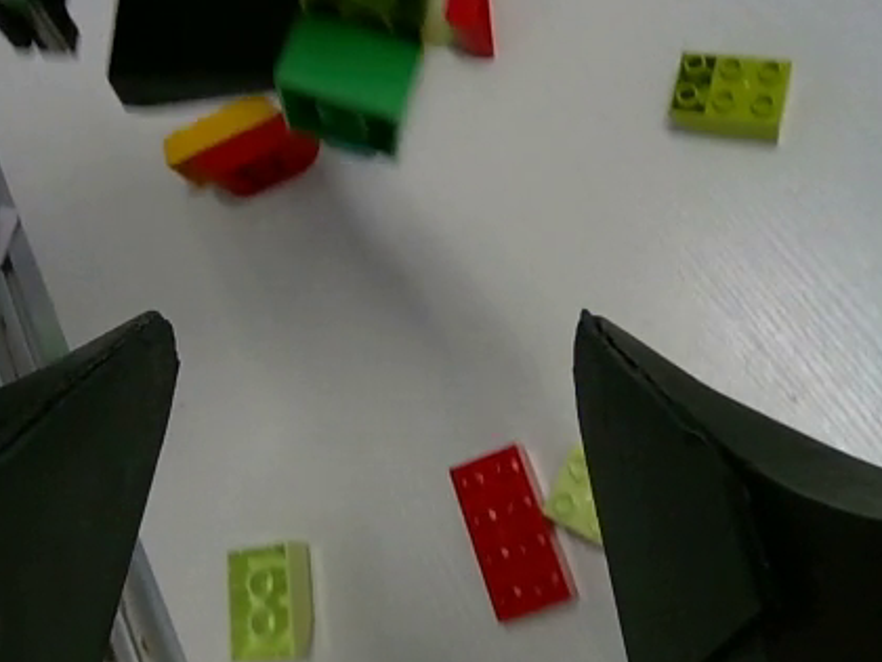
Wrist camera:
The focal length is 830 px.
(1) Please work out how wide the red flat brick at <511, 532> is.
[A] 0.7 in
[B] 1.3 in
[C] 0.4 in
[D] 2.4 in
Solution: [B] 1.3 in
(2) Tell me how far into the scene the red flat brick at <511, 532> sits, measured from the camera.
[A] 80.6 in
[B] 44.0 in
[C] 24.1 in
[D] 13.2 in
Solution: [D] 13.2 in
